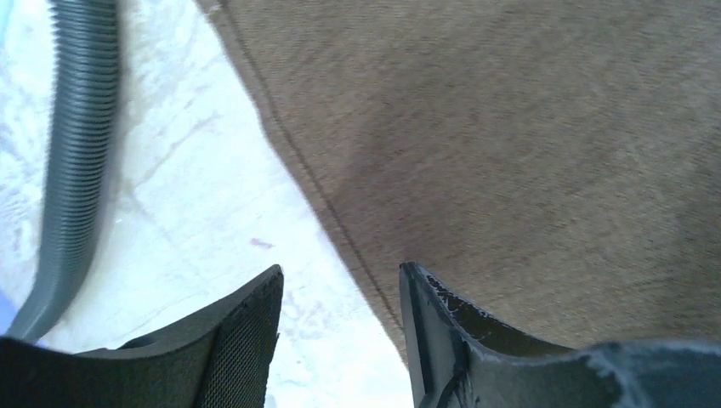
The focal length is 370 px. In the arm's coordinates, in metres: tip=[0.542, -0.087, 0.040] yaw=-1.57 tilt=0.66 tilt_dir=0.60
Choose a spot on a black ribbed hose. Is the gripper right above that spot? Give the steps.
Black ribbed hose: at (86, 17)
Going straight down, the gripper lands at: (365, 251)
Error right in the image ≈ -0.129 m
Error up in the image ≈ 0.101 m
Image right, in the arm's axes = (cos(yaw), sin(yaw)) = (cos(-1.57), sin(-1.57)) = (0.001, -1.000)
Image up, in the arm's axes = (-sin(yaw), cos(yaw)) = (1.000, 0.001)
Move = error right * image right + error up * image up = -0.129 * (0.001, -1.000) + 0.101 * (1.000, 0.001) = (0.101, 0.129) m
New position = tip + move = (0.542, -0.087) + (0.101, 0.129) = (0.643, 0.042) m
Distance to move = sqrt(0.101^2 + 0.129^2) = 0.164 m
Lined up (within 0.02 m)? 0.164 >= 0.02, so no
